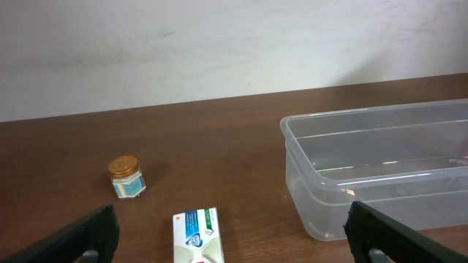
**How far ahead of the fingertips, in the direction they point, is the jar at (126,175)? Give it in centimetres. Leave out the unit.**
18.8

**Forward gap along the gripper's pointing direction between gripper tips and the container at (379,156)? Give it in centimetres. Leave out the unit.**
22.5

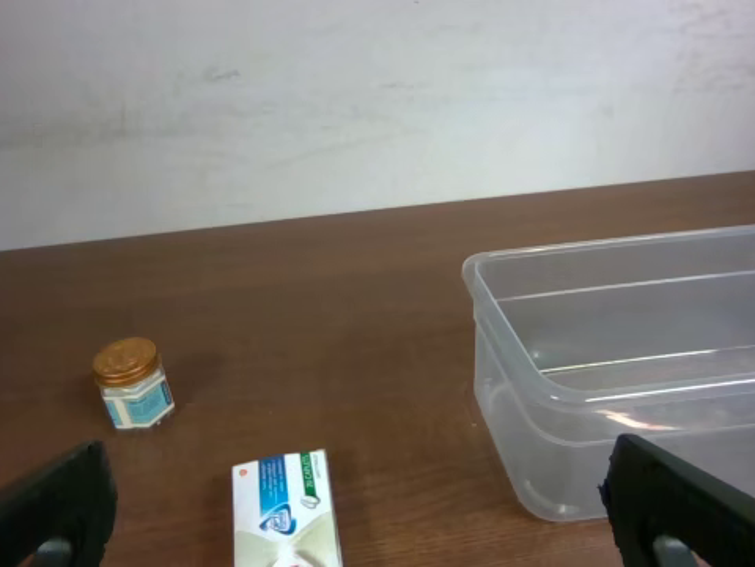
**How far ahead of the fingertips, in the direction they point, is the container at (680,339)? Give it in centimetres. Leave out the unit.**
22.5

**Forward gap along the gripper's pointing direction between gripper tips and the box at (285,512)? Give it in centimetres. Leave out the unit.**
10.4

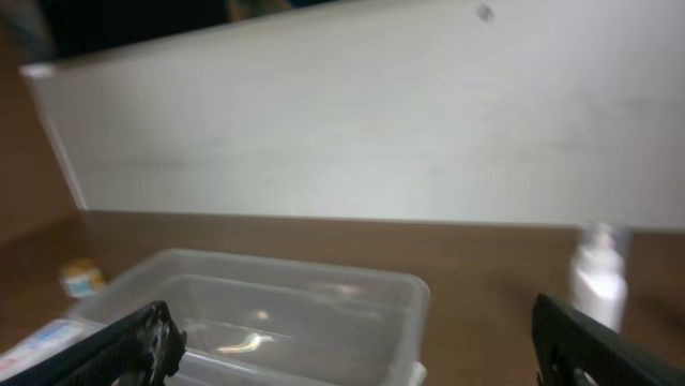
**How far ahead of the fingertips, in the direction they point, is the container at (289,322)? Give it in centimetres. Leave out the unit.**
21.1

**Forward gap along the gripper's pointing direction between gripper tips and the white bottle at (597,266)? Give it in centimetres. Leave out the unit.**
15.3

